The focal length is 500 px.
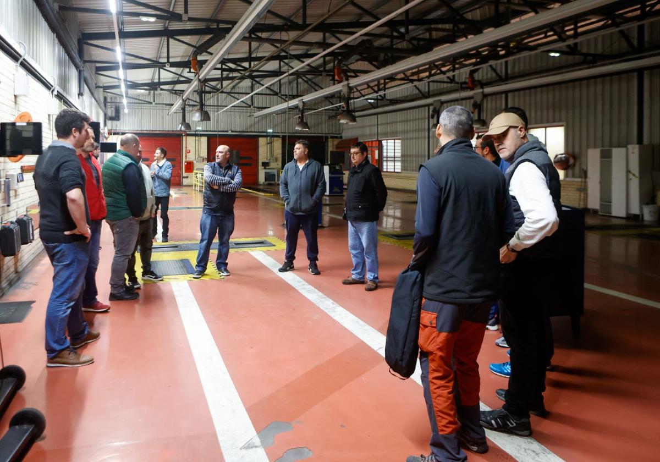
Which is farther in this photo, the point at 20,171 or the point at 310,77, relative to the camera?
the point at 310,77

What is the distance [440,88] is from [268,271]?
17.4 metres

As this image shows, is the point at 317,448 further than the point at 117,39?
No

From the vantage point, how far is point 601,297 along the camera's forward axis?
5.76 metres

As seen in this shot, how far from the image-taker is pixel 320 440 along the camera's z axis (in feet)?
8.95

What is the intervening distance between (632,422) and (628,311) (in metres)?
2.64

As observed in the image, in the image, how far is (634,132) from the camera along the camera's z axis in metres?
14.0

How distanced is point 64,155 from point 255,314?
234cm

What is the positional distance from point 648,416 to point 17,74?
745cm

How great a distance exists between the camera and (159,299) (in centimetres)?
557

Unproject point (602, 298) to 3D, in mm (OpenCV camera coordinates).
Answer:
(3077, 767, 5688)

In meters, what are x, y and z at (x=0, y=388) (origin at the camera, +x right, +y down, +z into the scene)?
(-2.00, 0.96, 3.07)

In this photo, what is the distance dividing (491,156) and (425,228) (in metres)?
2.38

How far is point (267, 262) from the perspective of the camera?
7.65 m

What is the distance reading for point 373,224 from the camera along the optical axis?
601cm

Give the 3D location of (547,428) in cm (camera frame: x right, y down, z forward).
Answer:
(124, 113, 288)

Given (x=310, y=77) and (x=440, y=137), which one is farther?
(x=310, y=77)

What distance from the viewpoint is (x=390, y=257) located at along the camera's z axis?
319 inches

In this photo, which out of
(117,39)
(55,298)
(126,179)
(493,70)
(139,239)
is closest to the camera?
(55,298)

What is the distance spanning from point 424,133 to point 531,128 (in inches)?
251

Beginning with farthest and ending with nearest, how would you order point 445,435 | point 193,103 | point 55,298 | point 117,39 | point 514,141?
point 193,103
point 117,39
point 55,298
point 514,141
point 445,435

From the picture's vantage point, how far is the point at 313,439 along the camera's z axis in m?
2.74

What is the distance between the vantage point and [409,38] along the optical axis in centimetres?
1264
